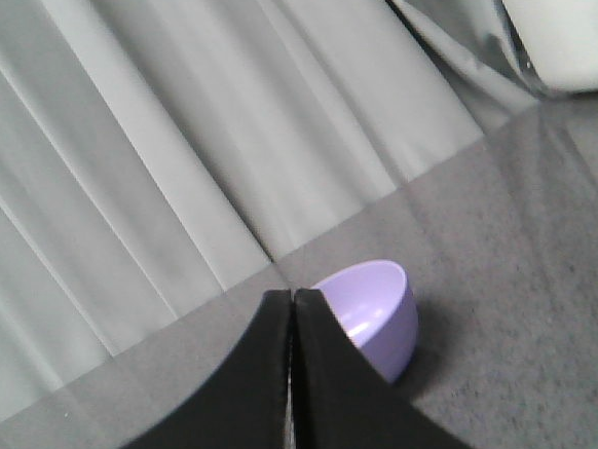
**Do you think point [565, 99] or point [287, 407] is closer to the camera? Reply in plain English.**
Going with point [287, 407].

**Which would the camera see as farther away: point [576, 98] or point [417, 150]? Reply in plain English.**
Point [417, 150] lies farther out.

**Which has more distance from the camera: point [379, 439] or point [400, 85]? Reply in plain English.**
Probably point [400, 85].

